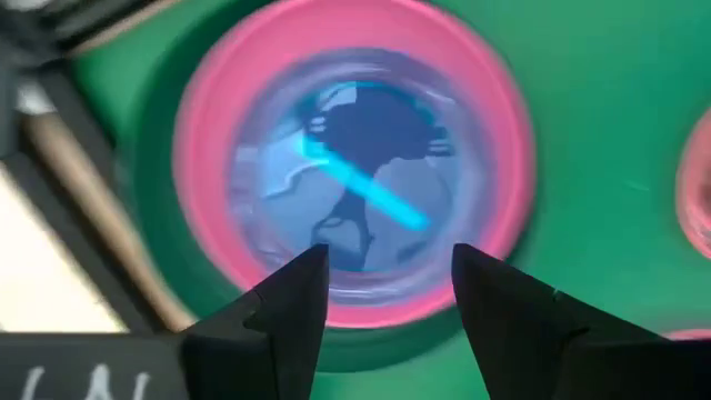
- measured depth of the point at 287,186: 23.2 cm
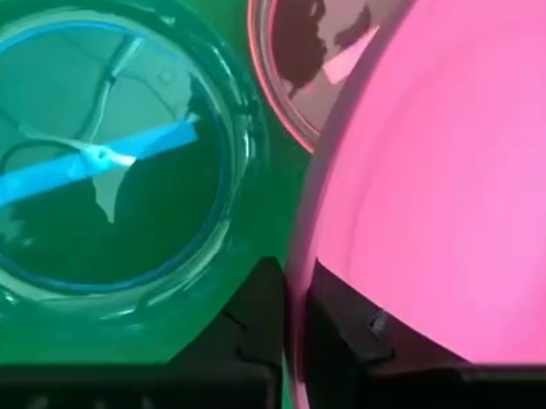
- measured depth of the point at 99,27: 19.1 cm
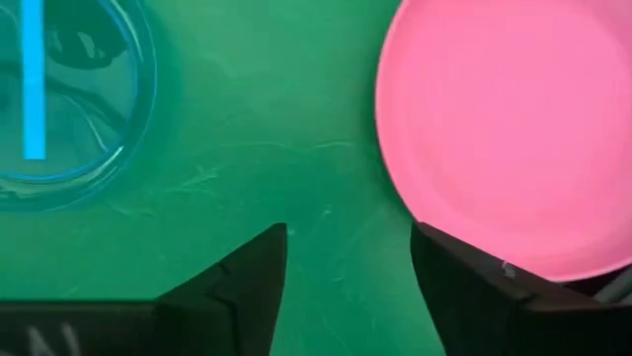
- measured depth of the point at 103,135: 18.7 cm
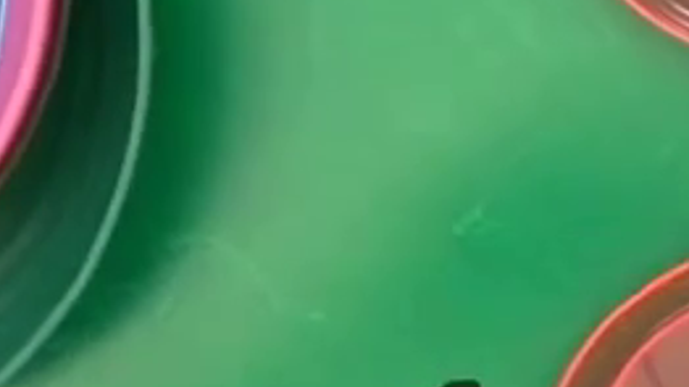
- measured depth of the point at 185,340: 27.4 cm
